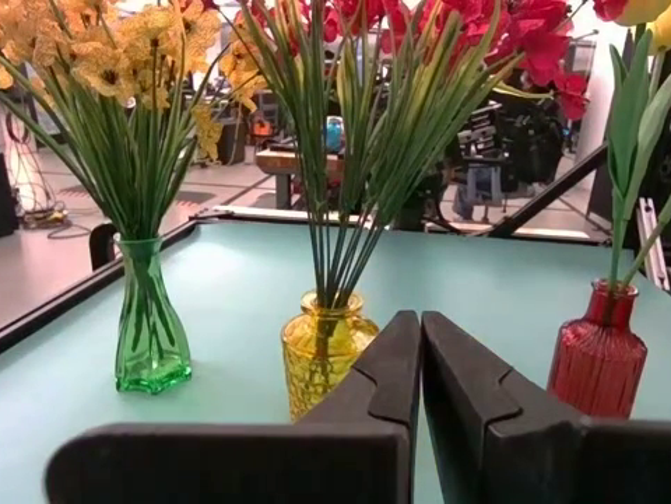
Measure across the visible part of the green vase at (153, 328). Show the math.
Physical size ≈ 12.7 cm
Edges: (153, 240), (153, 394)
Size in the image = 394 - 240 = 154 px
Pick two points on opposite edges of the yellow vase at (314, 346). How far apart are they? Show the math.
Physical size ≈ 8.3 cm
Edges: (286, 383), (355, 295)
Size in the image = sqrt((355 - 286)^2 + (383 - 295)^2) = 112 px
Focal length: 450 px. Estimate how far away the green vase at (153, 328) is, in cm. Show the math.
Depth = focal length * physical size / size in the image = 450 * 12.7 / 154 = 37.1 cm
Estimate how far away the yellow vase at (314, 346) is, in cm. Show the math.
Depth = focal length * physical size / size in the image = 450 * 8.3 / 112 = 33.3 cm
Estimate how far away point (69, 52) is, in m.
0.27
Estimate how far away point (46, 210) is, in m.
3.42
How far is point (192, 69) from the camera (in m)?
0.26
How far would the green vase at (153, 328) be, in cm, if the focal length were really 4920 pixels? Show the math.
Depth = focal length * physical size / size in the image = 4920 * 12.7 / 154 = 405.7 cm
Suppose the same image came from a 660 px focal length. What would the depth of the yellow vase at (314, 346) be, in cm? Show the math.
Depth = focal length * physical size / size in the image = 660 * 8.3 / 112 = 48.9 cm
